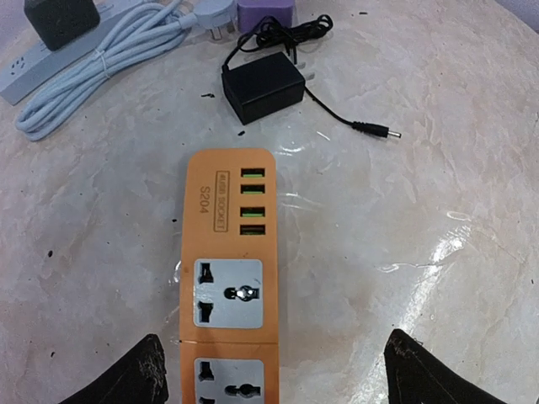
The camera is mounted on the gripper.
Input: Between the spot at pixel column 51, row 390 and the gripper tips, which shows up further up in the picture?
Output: In the picture, the gripper tips appear further up.
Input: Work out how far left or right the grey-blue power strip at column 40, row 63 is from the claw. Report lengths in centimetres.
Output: My estimate is 21.8 centimetres left.
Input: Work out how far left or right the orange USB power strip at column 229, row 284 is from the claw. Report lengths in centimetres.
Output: My estimate is 2.1 centimetres left.
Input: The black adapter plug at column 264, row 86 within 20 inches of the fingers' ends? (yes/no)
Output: yes
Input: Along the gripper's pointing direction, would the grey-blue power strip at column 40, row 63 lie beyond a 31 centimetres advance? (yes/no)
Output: no
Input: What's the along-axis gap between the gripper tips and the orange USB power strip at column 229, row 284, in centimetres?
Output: About 4.6 centimetres along the axis.
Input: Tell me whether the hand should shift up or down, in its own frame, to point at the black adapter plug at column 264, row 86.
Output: Move up.
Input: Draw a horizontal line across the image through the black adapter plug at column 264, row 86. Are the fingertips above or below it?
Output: In the image, the fingertips are below the black adapter plug at column 264, row 86.
